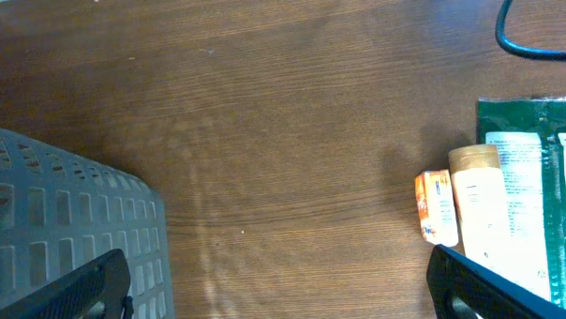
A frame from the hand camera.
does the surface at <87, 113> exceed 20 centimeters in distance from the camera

yep

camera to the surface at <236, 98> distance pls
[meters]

approx. 0.420 meters

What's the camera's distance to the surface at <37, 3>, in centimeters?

approx. 50.4 centimeters

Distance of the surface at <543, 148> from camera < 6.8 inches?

nope

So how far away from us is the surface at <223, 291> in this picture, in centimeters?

approx. 38.1 centimeters

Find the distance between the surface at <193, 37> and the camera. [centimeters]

approx. 44.7 centimeters

